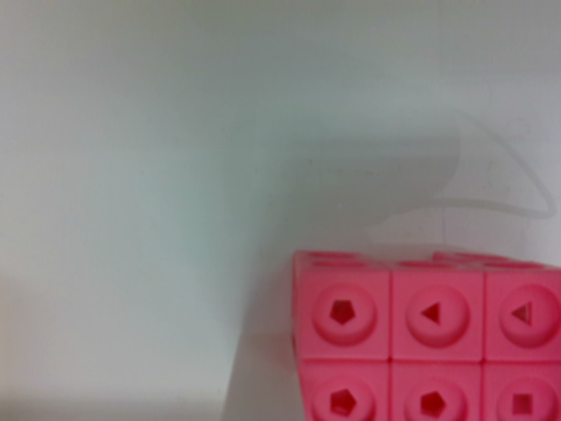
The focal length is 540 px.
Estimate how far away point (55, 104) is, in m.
0.147
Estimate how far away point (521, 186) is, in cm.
15.1
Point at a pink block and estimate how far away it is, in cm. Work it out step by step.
Position in the image: (430, 392)
Edge pixels: (391, 392), (479, 392)
Span in pixels = 479 - 391 = 88 px
Physical span ~ 1.8 cm
Distance from the camera = focal length * physical span / span in pixels = 540 * 1.8 / 88 = 11.0 cm
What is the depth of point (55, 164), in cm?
14.8
